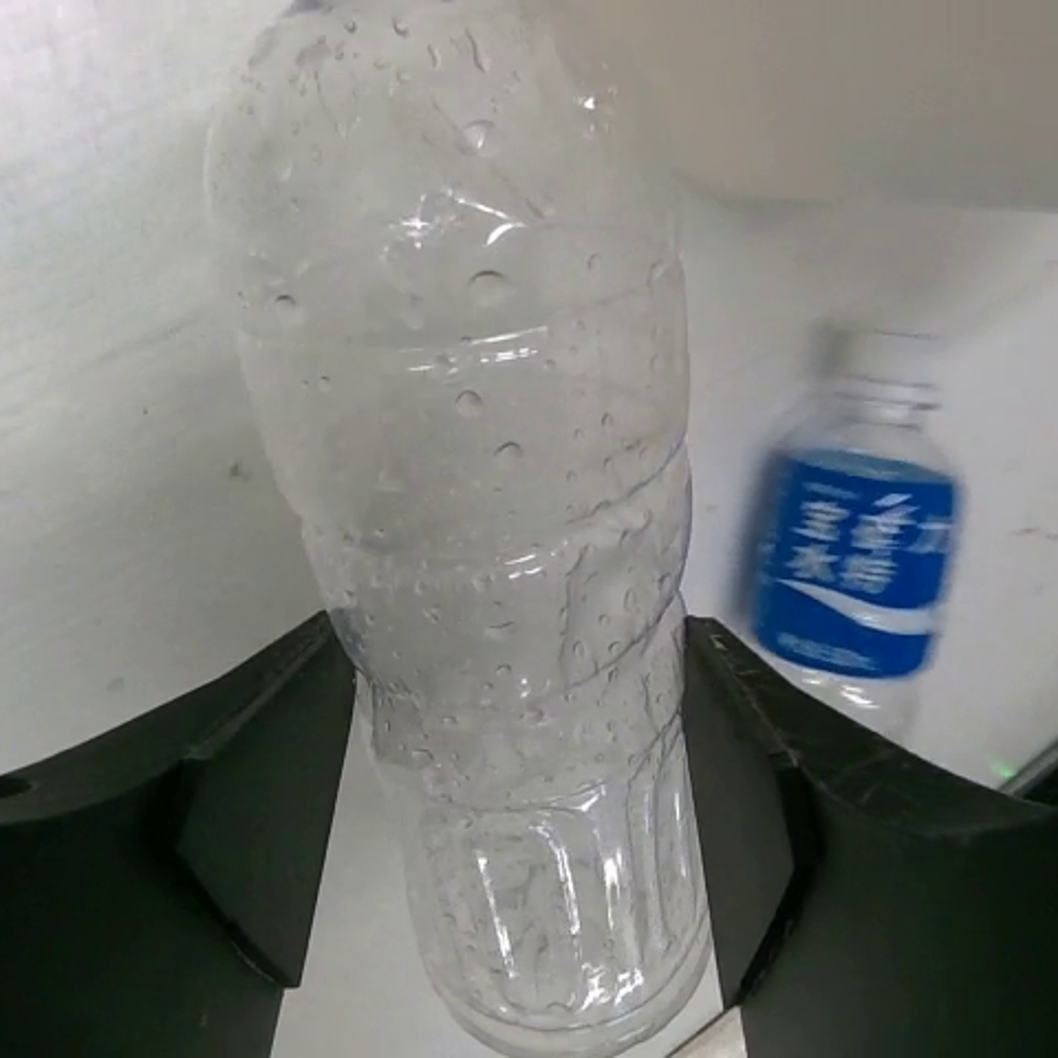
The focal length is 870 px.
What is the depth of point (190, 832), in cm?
8.1
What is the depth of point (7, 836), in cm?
5.5
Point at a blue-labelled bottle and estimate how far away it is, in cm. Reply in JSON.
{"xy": [860, 541], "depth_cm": 27.9}
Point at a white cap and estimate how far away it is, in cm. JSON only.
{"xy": [884, 364], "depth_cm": 28.3}
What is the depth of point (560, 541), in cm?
14.5
